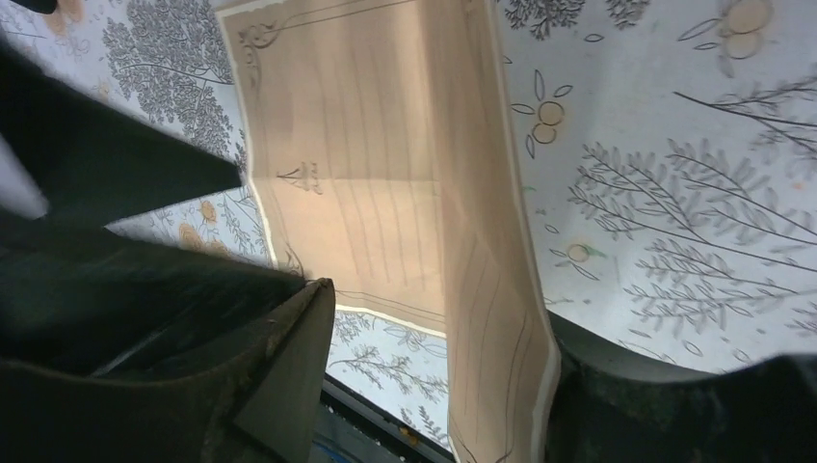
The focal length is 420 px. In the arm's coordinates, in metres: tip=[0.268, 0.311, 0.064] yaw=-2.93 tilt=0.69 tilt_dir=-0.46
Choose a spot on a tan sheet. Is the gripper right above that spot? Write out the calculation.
Tan sheet: at (370, 76)
Where the gripper would land: (475, 231)
Offset right in the image ≈ -0.060 m
Offset up in the image ≈ 0.063 m
Image right, in the arm's axes = (cos(yaw), sin(yaw)) = (cos(-2.93), sin(-2.93)) = (-0.978, -0.210)
Image up, in the arm's axes = (-sin(yaw), cos(yaw)) = (0.210, -0.978)
Move = offset right × image right + offset up × image up = -0.060 × (-0.978, -0.210) + 0.063 × (0.210, -0.978) = (0.072, -0.049) m
Goal = tip + move = (0.268, 0.311) + (0.072, -0.049) = (0.340, 0.262) m
Length of the move = √(0.072² + (-0.049)²) = 0.087 m
Lined up (within 0.02 m)? 0.087 ≥ 0.02, so no
